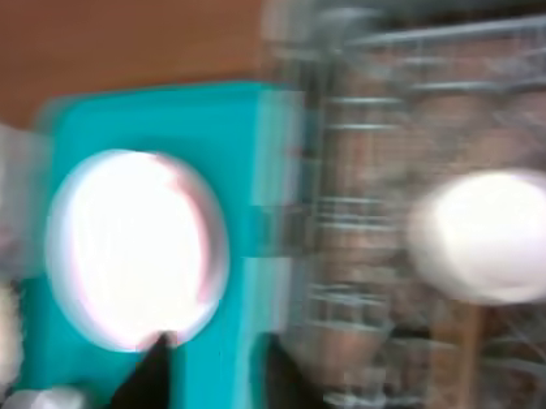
What is the distance between the camera and the point at (x=258, y=167)? (in millimeters)
Answer:
361 mm
Guess how far the point at (x=0, y=219) is from the lens. (in millimeters)
Answer:
398 mm
What depth does the camera see the point at (x=55, y=216) at? (in millimeters)
Answer:
457 mm
Next, the distance between the point at (x=209, y=276) and the point at (x=394, y=249). (in millimeters)
Answer:
157 mm
